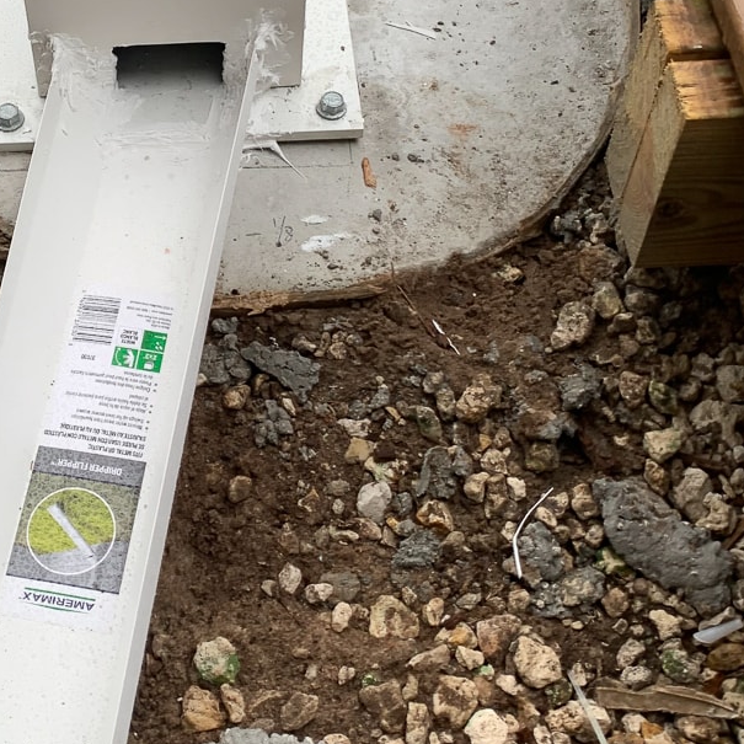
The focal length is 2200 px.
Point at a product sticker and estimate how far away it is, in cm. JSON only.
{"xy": [91, 463], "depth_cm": 119.5}
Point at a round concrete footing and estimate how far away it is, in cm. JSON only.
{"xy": [426, 47], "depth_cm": 146.9}
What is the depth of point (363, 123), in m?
1.421
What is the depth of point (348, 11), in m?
1.480
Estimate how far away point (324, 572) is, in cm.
126.2
